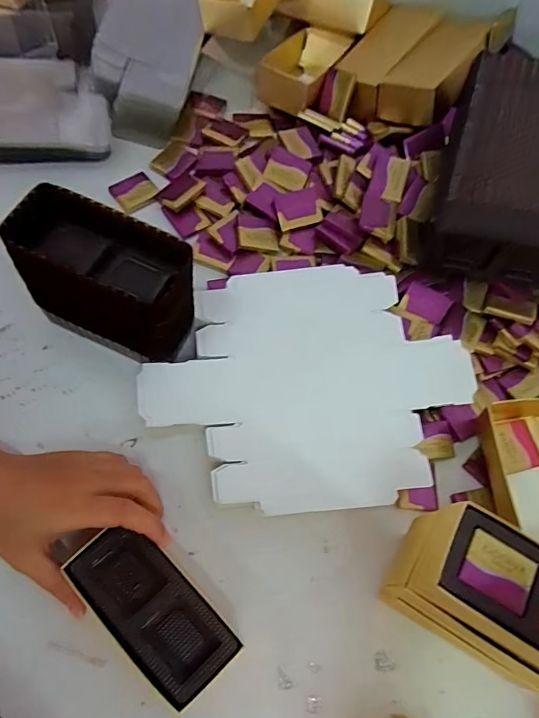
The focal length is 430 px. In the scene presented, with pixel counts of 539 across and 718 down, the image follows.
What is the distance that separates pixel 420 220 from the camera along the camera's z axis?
0.425 meters

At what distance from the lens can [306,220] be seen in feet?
1.394

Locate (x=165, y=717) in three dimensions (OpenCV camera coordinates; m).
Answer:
(-0.067, 0.230, 0.228)

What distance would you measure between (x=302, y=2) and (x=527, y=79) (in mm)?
257

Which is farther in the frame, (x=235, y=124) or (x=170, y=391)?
(x=235, y=124)

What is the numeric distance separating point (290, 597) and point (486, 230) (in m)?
0.307

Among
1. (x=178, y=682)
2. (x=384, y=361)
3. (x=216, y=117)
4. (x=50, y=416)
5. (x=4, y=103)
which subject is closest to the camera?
(x=178, y=682)

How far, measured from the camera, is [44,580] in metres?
0.240

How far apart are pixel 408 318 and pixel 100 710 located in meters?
0.373

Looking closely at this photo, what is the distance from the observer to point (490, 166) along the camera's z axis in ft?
1.234

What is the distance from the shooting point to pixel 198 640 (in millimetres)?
230

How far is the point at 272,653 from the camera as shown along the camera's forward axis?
0.844 ft

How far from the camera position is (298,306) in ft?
1.193

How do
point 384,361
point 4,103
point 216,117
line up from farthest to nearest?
point 216,117 > point 4,103 > point 384,361

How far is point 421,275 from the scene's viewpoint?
409 millimetres

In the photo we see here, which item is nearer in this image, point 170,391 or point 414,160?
point 170,391

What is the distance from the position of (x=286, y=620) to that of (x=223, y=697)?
6.4 centimetres

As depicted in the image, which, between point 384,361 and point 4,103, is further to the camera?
point 4,103

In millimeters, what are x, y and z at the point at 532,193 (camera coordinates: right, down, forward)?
(194, -116, 366)

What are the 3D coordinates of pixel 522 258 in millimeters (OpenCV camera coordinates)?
(194, -70, 367)

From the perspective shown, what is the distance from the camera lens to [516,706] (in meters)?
0.267

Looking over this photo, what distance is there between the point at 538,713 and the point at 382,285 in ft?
1.098

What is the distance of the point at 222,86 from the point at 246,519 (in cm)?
45.7
